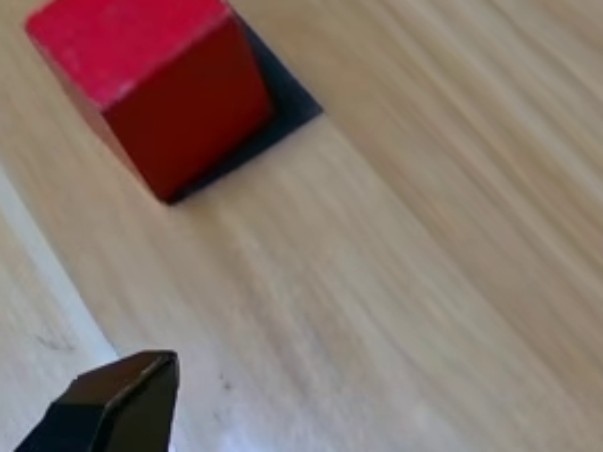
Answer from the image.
Determine whether the surface at (5,32) or the surface at (465,364) is closer to the camera. -> The surface at (465,364).
What's the camera's distance to the red block at (146,62)? -> 0.219 metres.
the camera and the surface at (249,278) less than 0.4 metres apart? True or false? -> True.
Depth to the surface at (576,362), please. -> 0.202 metres.
Q: distance between the surface at (196,335) and the red block at (146,62)? -> 0.066 metres.
Now find how far the surface at (576,362) is from the surface at (5,32). -> 0.202 metres.
The surface at (196,335) is how far from the camera? -> 0.226 metres.
